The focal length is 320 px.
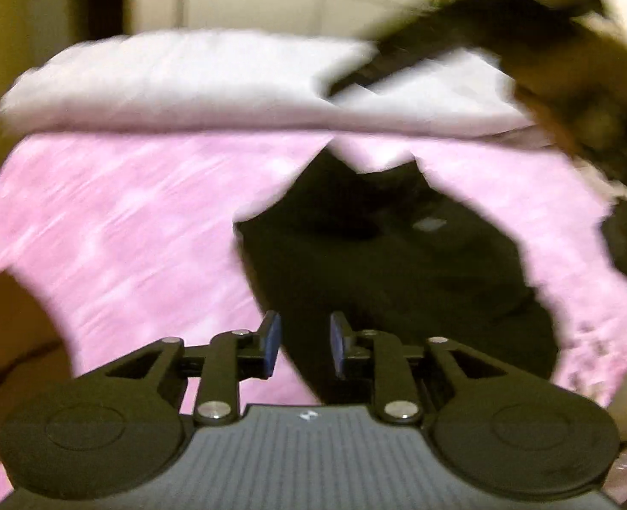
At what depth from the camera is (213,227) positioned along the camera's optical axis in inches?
19.28

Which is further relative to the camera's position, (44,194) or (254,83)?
(254,83)

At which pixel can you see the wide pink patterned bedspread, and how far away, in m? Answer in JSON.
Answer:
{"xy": [113, 220], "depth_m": 0.453}

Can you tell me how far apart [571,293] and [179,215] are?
817 millimetres

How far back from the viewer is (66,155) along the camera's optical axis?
0.503 m

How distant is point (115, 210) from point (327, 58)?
0.725 meters

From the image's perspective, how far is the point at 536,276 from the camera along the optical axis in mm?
555

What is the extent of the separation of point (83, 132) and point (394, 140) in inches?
29.94

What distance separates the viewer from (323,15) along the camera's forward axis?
56.31 inches

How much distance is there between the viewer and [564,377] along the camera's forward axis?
0.403 metres

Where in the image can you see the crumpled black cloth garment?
[400,268]

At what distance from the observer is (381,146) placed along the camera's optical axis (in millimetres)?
720

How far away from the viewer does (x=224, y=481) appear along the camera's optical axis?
0.041 m

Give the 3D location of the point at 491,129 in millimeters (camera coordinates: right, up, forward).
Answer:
(566, 392, 845)

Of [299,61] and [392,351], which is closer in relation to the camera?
[392,351]

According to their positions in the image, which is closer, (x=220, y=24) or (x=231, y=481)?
(x=231, y=481)

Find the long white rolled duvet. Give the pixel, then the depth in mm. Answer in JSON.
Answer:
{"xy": [195, 84], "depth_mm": 563}

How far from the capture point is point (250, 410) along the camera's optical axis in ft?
0.202

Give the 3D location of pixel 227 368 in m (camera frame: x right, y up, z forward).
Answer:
(-0.023, -0.031, 0.080)

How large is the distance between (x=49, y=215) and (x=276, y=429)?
591mm
